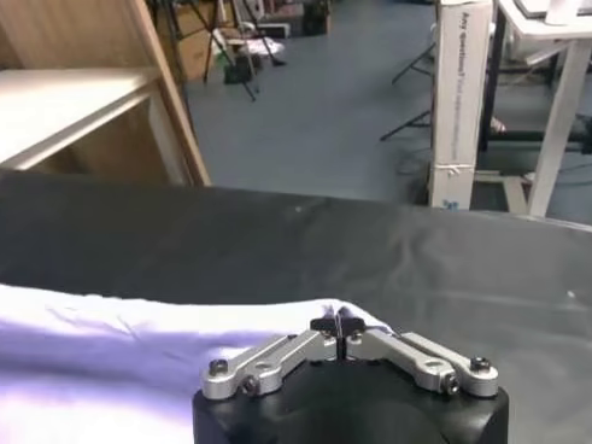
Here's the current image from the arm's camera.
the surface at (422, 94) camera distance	2.85 m
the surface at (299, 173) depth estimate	2.21 m
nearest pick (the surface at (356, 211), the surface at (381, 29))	The surface at (356, 211)
